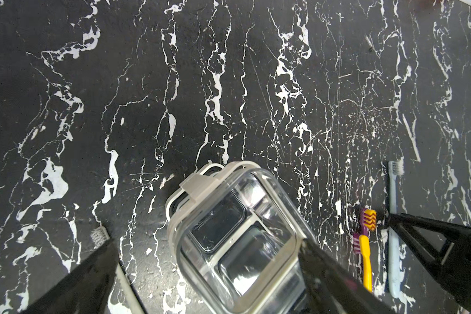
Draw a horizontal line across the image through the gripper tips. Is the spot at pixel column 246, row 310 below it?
Yes.

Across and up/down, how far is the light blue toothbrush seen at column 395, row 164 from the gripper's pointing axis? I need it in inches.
11.7 inches right, 2.9 inches down.

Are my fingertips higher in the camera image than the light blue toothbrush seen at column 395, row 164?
No.

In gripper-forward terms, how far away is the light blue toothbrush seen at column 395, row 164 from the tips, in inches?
7.4 inches.

